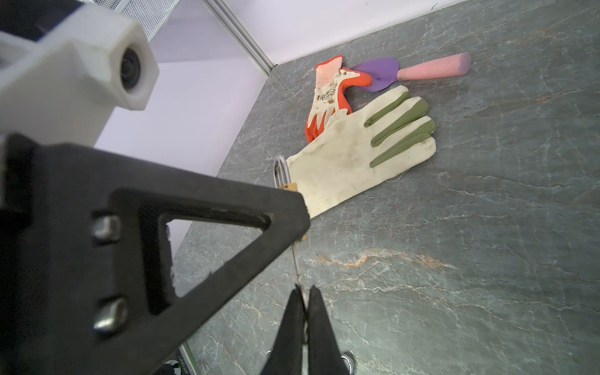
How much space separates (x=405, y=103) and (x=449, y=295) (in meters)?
0.24

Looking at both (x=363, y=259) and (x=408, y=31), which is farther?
(x=408, y=31)

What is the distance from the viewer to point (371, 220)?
0.29 meters

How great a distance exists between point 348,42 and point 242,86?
1.221 feet

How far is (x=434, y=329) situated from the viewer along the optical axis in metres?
0.21

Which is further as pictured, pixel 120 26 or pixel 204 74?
pixel 204 74

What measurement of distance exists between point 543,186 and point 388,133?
172 mm

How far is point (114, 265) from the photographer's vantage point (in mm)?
56

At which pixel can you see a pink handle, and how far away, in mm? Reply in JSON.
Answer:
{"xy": [422, 69], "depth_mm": 317}

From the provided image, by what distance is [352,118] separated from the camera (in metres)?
0.36

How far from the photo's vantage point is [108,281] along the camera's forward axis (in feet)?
0.18

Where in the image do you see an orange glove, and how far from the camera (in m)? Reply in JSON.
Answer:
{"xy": [331, 94], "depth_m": 0.427}

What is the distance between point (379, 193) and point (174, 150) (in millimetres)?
558

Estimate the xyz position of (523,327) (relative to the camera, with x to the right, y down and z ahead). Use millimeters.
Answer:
(183, 115, 175)

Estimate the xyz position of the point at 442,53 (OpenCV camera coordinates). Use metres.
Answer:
(0.222, -0.189, 0.336)

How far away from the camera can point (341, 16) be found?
0.50 m

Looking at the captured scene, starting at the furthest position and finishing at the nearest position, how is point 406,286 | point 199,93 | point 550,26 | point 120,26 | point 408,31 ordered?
point 199,93, point 408,31, point 550,26, point 406,286, point 120,26

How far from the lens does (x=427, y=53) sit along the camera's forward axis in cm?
35.5

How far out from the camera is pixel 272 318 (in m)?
0.07
